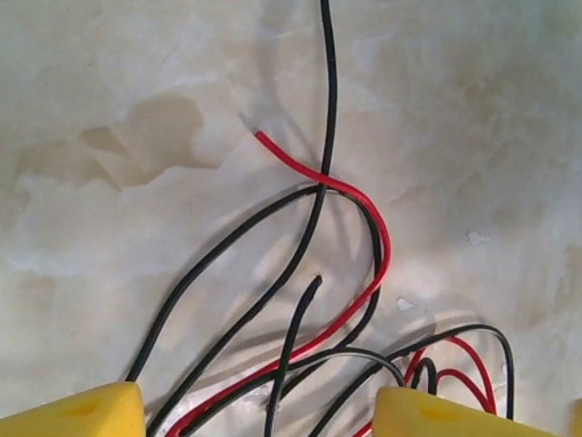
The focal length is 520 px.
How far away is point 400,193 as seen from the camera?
225mm

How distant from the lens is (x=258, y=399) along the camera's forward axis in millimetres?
192

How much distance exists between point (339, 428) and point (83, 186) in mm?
139

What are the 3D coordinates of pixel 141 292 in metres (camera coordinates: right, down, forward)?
(-0.049, 0.024, 0.167)

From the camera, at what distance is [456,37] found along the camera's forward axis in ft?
0.78

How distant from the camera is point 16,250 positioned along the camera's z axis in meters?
0.15

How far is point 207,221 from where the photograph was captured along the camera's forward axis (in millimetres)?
178

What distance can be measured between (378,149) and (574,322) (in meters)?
0.17

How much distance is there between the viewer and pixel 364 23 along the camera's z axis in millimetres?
210

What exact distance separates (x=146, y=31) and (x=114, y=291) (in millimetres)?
83

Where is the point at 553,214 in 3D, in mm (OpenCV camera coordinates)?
(138, -2, 284)

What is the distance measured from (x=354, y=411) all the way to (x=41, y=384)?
124 millimetres

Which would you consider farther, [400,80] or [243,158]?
[400,80]

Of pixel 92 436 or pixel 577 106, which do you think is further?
pixel 577 106

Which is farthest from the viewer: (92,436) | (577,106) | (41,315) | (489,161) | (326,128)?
(577,106)

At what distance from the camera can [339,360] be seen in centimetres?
21.2

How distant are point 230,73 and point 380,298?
11.0 centimetres

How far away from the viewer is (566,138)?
28.7cm

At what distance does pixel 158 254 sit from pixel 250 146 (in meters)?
0.05

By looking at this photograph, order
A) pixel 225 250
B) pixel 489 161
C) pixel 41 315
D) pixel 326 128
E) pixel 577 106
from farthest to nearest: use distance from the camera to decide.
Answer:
pixel 577 106, pixel 489 161, pixel 326 128, pixel 225 250, pixel 41 315

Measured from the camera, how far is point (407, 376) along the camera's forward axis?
0.752 feet

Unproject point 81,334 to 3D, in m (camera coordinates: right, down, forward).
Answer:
(-0.065, 0.036, 0.157)

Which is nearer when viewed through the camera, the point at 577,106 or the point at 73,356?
the point at 73,356
